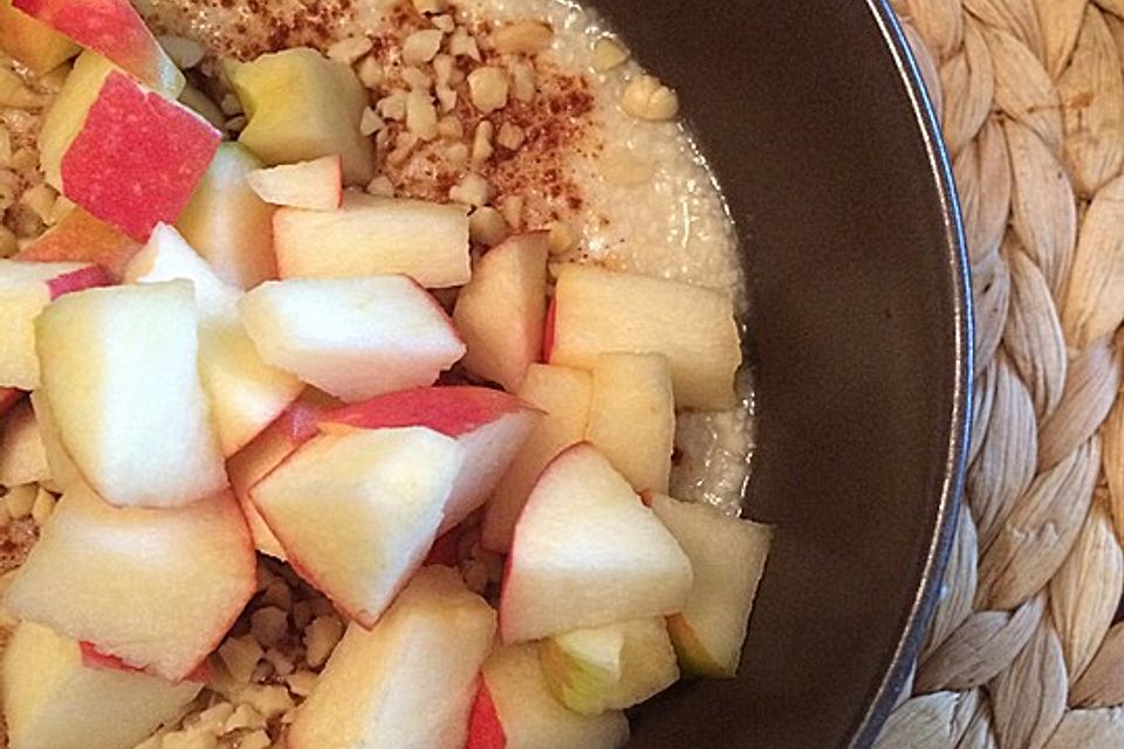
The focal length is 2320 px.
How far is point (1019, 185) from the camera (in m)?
0.286
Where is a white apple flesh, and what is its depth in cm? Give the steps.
Location: (131, 393)
Edges: (94, 290), (171, 506)
Apparent size = √((171 - 94)² + (506 - 290)²) = 229 px
True size ≈ 2.5 cm
Depth = focal length · true size / apparent size = 2320 · 2.5 / 229 = 25.3 cm
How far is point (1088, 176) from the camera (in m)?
0.286
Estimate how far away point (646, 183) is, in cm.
29.2
